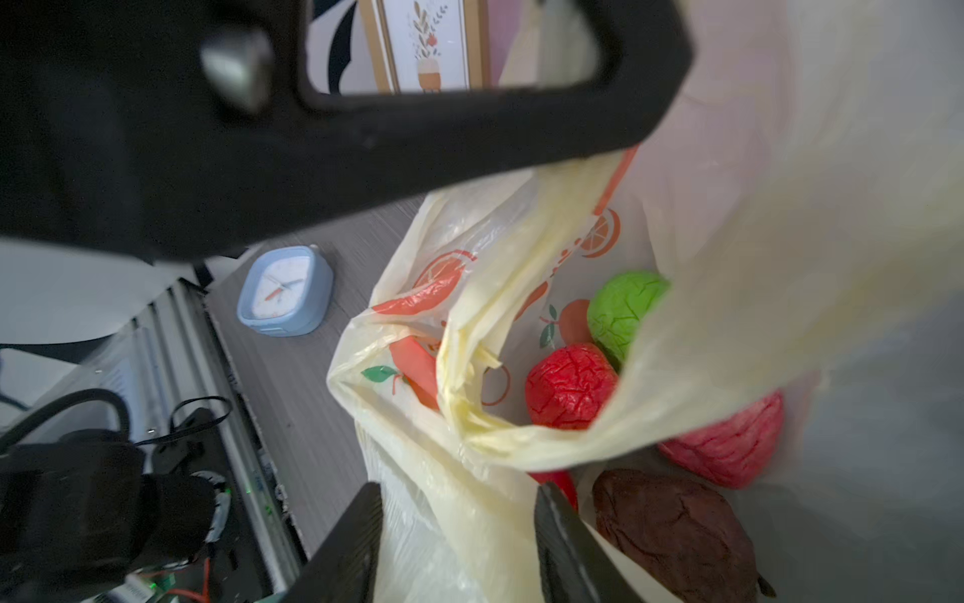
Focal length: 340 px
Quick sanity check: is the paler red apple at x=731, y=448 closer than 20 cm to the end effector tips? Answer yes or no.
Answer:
yes
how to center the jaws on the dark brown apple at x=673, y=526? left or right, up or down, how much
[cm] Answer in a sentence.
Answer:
The move is 9.8 cm right and 7.5 cm down.
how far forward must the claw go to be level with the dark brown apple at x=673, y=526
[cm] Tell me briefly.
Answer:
3.9 cm in the pointing direction.
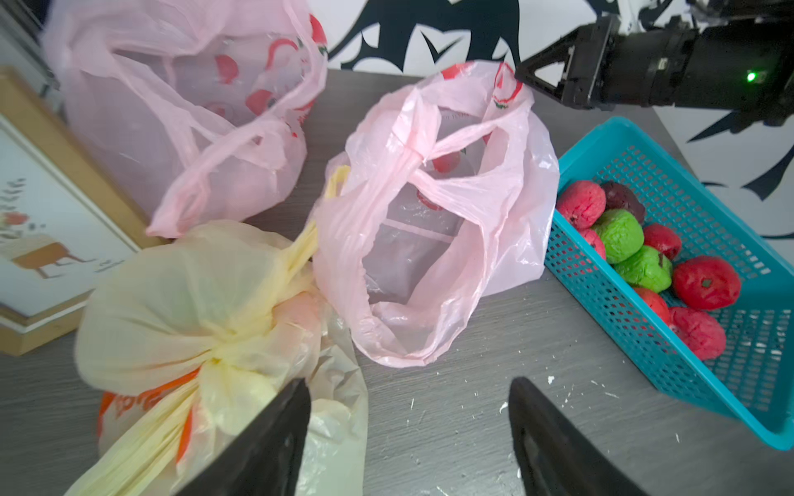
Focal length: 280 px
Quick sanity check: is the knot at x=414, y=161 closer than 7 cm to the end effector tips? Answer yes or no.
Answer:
no
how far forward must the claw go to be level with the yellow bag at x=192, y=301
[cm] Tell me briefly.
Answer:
9.1 cm in the pointing direction.
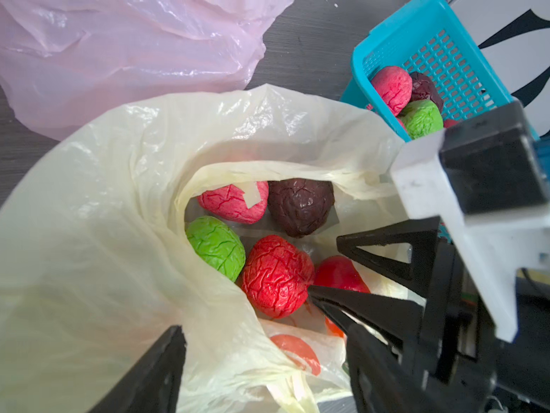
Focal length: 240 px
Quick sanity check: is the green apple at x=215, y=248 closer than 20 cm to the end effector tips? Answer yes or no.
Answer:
yes
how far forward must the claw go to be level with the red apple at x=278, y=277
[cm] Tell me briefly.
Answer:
8.4 cm in the pointing direction.
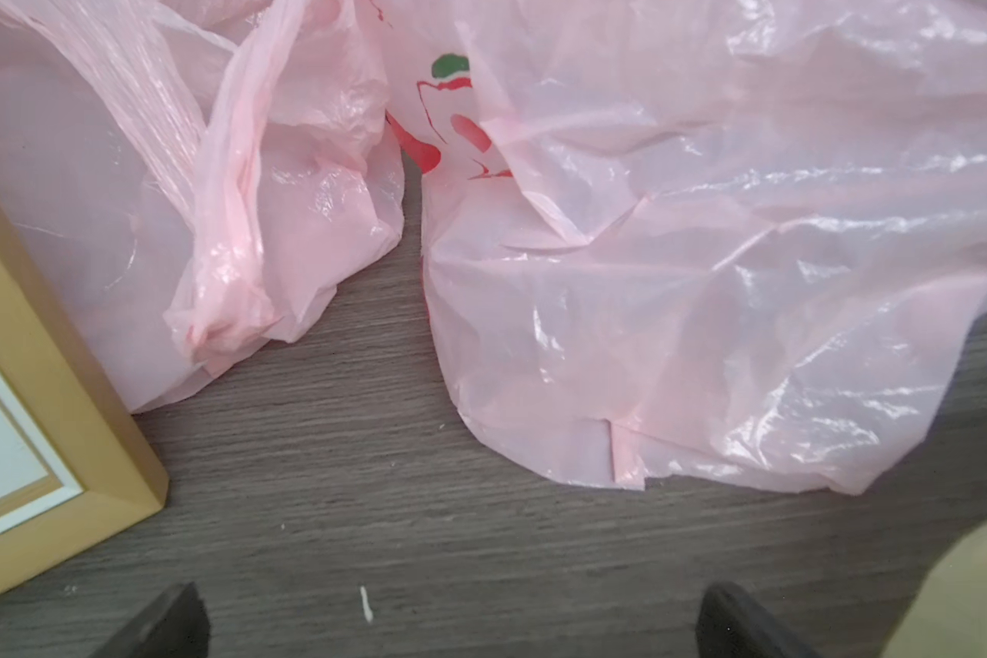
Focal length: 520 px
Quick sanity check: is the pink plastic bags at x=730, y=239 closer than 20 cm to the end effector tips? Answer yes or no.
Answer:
yes
